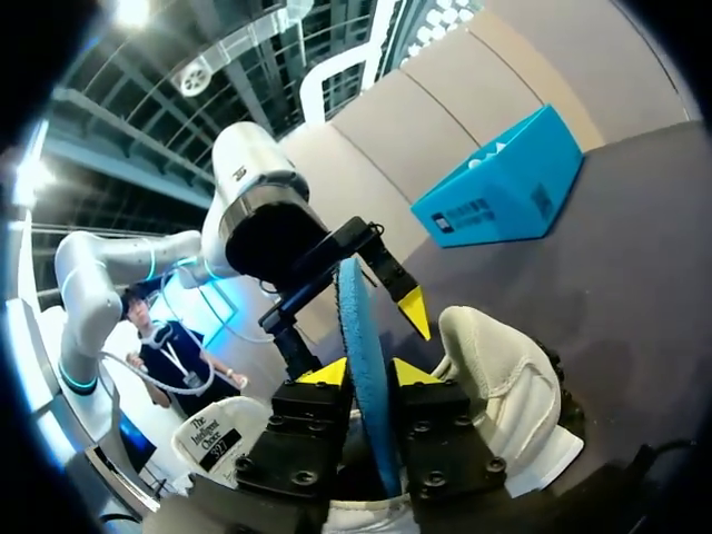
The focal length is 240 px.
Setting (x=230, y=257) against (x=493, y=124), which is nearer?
(x=230, y=257)

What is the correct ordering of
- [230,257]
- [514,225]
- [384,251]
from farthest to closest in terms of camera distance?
1. [514,225]
2. [384,251]
3. [230,257]

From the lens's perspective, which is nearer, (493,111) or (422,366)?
(422,366)

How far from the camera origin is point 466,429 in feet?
0.200

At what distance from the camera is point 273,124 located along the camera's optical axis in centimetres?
490.9

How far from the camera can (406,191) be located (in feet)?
5.963

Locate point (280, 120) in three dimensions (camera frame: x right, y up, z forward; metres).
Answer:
(-2.431, 4.113, 4.971)

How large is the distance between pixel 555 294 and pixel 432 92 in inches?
78.86

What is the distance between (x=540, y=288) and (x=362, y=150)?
1878 mm

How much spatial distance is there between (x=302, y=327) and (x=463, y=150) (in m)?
1.948

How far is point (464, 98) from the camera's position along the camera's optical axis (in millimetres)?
1396

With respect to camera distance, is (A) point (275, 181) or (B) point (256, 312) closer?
(A) point (275, 181)

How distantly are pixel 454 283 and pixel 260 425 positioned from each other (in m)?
0.379

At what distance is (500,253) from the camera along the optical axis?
0.356m

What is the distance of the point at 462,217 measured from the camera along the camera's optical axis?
432 millimetres

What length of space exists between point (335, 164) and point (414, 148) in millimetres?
647

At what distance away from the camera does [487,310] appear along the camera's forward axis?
0.271 m

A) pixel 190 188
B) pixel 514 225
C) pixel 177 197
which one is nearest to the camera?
pixel 514 225

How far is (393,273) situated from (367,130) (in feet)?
6.293

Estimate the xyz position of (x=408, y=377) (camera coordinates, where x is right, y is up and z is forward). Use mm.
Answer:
(16, -45, 93)

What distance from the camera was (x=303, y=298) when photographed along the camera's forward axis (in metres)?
0.197

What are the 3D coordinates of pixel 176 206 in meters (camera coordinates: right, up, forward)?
(-4.897, 1.693, 4.177)

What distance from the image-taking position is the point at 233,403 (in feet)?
0.347
